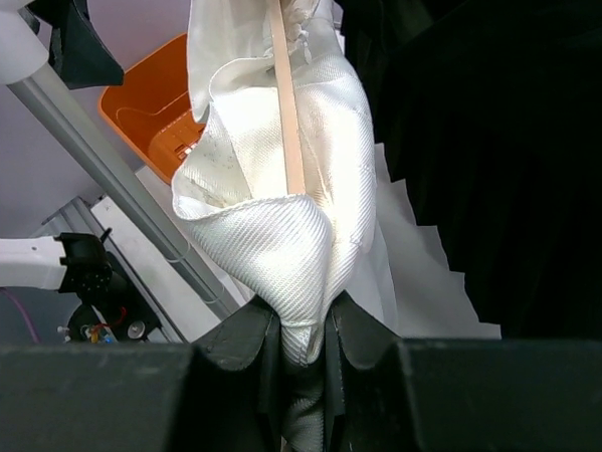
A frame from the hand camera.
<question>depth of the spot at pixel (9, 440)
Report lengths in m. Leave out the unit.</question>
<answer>0.029</answer>
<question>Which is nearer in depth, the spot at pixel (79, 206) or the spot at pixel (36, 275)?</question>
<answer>spot at pixel (36, 275)</answer>
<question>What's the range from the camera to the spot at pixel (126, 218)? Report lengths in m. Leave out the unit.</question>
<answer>0.785</answer>
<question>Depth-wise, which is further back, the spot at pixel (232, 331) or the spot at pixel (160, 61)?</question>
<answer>spot at pixel (160, 61)</answer>
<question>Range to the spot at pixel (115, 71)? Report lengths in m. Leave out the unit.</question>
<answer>0.325</answer>
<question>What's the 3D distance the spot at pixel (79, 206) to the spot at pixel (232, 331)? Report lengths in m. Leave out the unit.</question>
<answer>0.877</answer>
